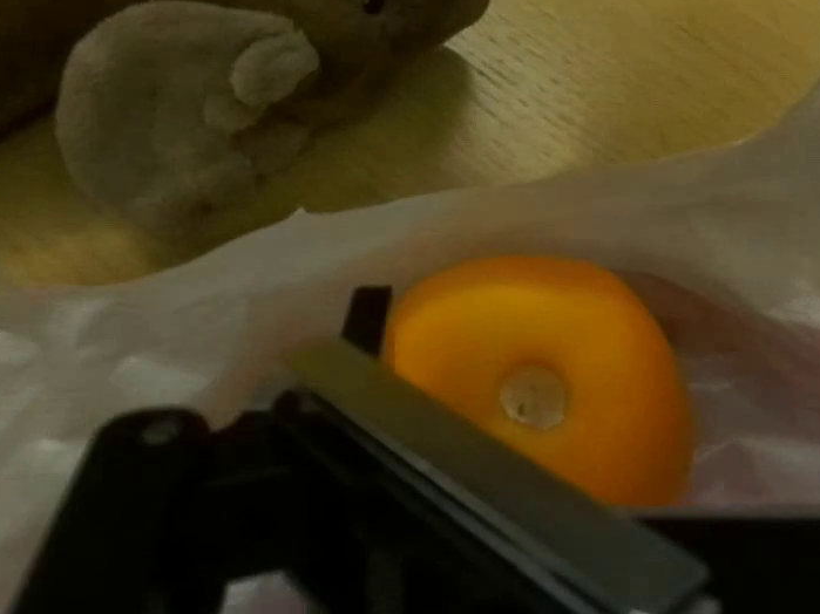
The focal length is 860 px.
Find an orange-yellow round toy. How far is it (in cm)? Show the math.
Location: (574, 355)
Opposite edges: (428, 278), (695, 443)
Span in the image = sqrt((695 - 428)**2 + (443 - 278)**2) = 314 px
Physical span ~ 6.8 cm
Depth = focal length * physical span / span in the image = 860 * 6.8 / 314 = 18.6 cm
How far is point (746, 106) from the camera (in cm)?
27.5
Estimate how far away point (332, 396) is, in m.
0.11
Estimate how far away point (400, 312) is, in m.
0.19
